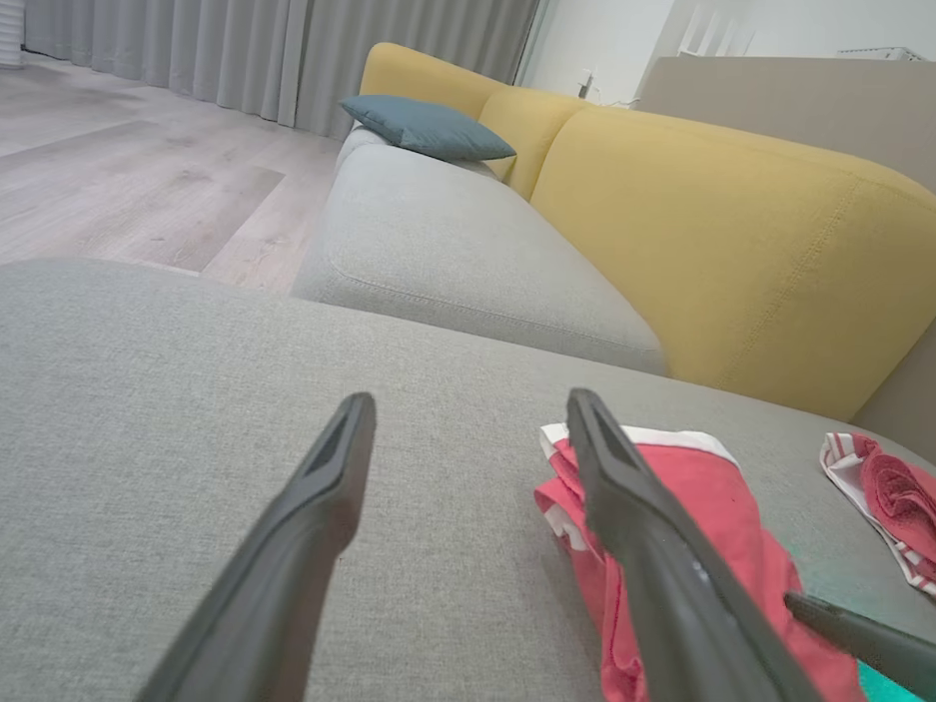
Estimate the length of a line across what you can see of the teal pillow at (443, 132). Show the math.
Real size ≈ 65.0 cm
Edge pixels: (342, 102), (514, 154)
Size in pixels = sqrt((514 - 342)^2 + (154 - 102)^2) = 180 px
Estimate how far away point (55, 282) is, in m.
0.353
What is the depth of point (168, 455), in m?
0.237
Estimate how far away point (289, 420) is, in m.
0.283
